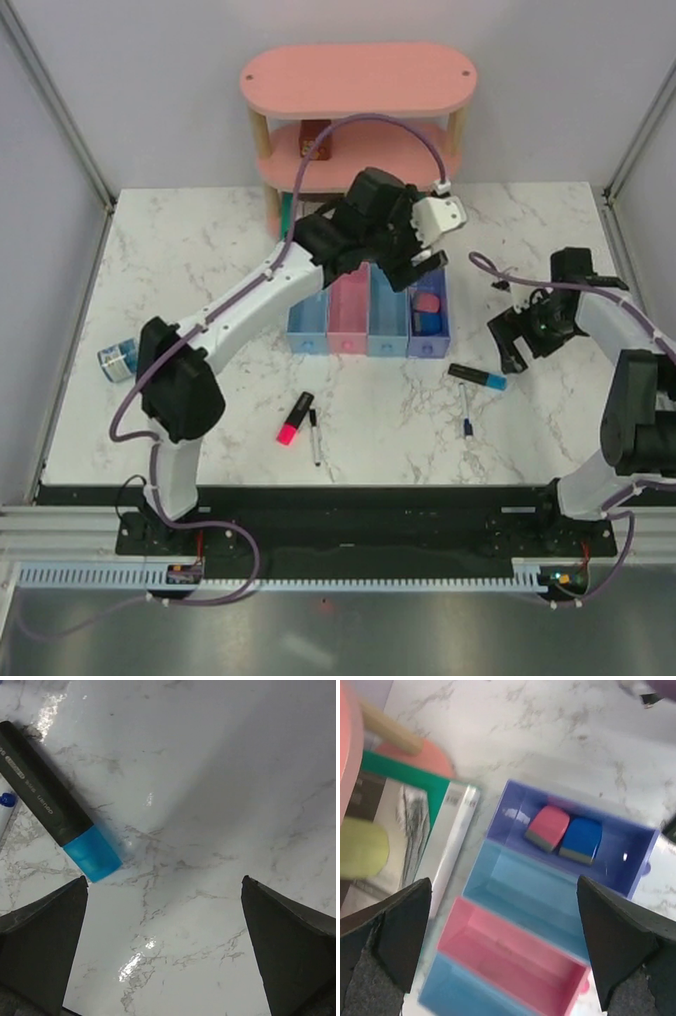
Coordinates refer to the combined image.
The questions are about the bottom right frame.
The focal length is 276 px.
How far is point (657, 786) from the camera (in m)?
0.329
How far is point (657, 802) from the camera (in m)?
0.328
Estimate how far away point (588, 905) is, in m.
0.127
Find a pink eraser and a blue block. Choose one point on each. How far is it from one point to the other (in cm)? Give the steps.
Pink eraser: pixel (548, 828), depth ≈ 34.2 cm
Blue block: pixel (580, 840), depth ≈ 32.9 cm
Gap across the image ≈ 4.1 cm
Depth gap = 34.2 − 32.9 = 1.3 cm
Total distance = √(gap across the image² + depth gap²) = √(4.1² + 1.3²) = 4.3 cm
